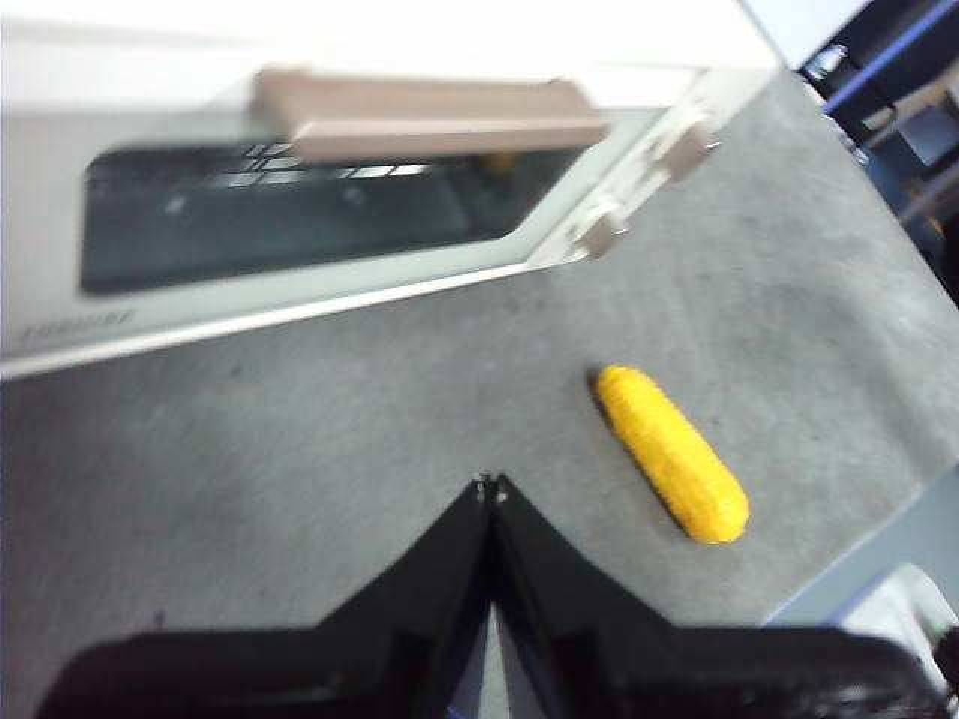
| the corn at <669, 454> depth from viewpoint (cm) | 42.9 |
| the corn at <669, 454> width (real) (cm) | 4.4 |
